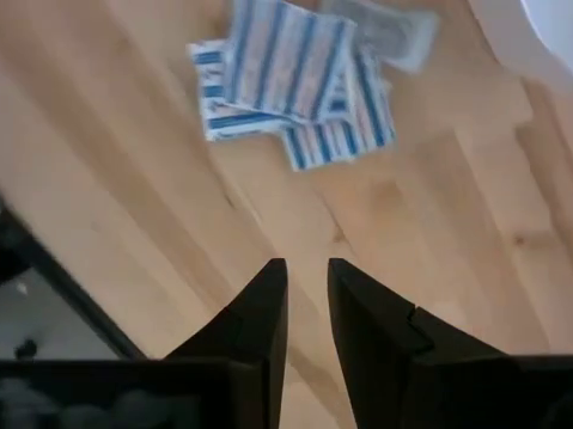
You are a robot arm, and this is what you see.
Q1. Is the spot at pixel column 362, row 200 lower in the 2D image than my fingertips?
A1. No.

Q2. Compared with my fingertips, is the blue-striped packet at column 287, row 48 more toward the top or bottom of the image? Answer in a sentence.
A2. The blue-striped packet at column 287, row 48 is closer to the top edge than the fingertips.

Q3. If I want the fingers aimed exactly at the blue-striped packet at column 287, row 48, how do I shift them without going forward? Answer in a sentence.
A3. Jog 0.6 centimeters left and 6.5 centimeters up.

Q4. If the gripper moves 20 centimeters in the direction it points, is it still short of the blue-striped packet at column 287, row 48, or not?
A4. No

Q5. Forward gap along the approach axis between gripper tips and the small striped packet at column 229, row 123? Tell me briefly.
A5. Around 13.2 centimeters forward.

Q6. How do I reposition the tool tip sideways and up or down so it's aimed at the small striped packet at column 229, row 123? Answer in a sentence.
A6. Go 3.9 centimeters left and 2.5 centimeters up.

